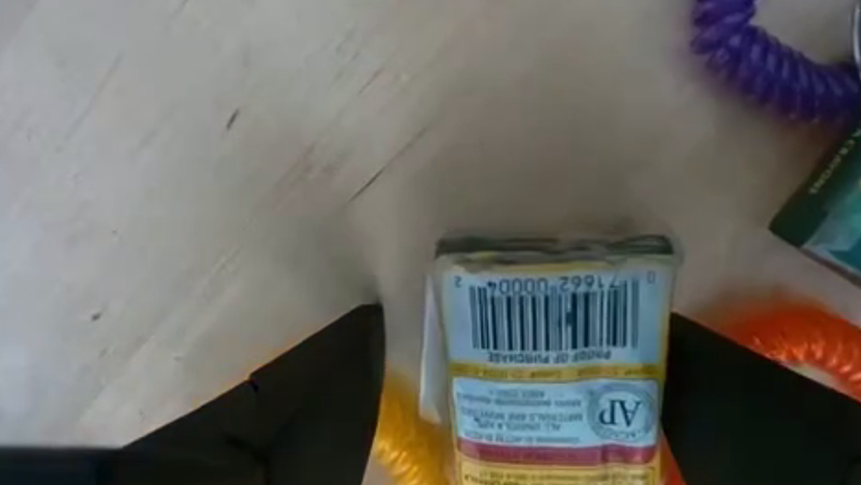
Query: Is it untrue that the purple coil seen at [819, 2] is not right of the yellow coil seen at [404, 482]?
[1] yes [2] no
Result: [1] yes
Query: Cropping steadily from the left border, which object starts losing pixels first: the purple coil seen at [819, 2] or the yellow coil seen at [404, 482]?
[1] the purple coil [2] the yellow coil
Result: [2] the yellow coil
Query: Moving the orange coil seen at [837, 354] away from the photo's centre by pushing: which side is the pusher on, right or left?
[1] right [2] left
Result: [2] left
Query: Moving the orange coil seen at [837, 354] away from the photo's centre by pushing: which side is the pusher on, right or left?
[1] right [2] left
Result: [2] left
